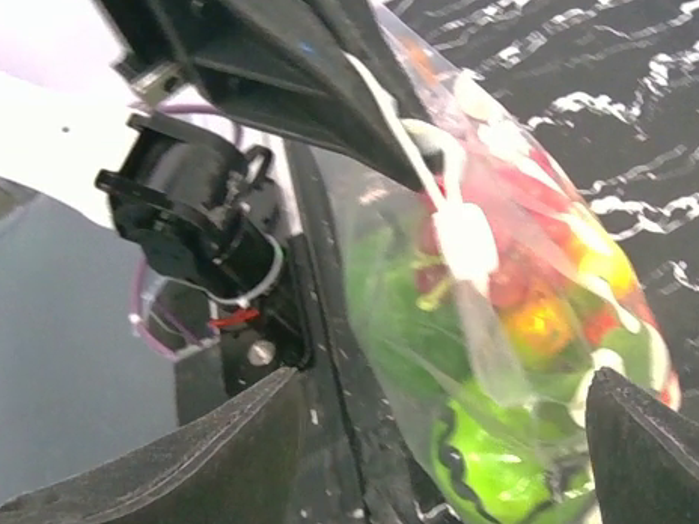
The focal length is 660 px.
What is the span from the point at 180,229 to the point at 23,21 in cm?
37.9

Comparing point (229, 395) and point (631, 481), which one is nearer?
point (631, 481)

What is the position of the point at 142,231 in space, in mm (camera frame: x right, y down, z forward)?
(-126, -18, 431)

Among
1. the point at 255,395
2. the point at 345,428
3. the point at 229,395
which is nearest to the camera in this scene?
the point at 255,395

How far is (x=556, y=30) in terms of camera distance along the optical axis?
54.7cm

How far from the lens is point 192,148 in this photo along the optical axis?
0.433 metres

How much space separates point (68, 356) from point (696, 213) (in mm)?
509

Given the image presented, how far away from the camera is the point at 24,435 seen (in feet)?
1.827

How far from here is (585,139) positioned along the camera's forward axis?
47.0 cm

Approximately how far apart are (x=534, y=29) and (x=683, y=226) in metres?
0.249

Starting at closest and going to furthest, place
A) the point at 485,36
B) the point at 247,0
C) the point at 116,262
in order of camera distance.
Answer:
the point at 247,0 → the point at 485,36 → the point at 116,262

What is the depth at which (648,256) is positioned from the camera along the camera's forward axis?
395 mm

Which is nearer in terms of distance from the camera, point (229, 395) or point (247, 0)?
point (247, 0)

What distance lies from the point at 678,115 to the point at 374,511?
1.126 ft

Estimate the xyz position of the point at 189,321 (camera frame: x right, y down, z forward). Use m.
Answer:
(-0.126, 0.048, 0.546)

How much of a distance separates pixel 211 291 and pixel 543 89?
0.989 ft

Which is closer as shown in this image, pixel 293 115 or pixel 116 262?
pixel 293 115

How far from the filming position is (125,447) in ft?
1.649

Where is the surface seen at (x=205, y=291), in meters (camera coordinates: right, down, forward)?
(-0.104, 0.022, 0.504)

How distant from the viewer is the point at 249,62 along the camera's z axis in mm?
205

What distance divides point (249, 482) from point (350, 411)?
1.100 feet

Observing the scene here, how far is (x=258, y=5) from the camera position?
0.176 m

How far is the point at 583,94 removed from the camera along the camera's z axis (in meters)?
0.494
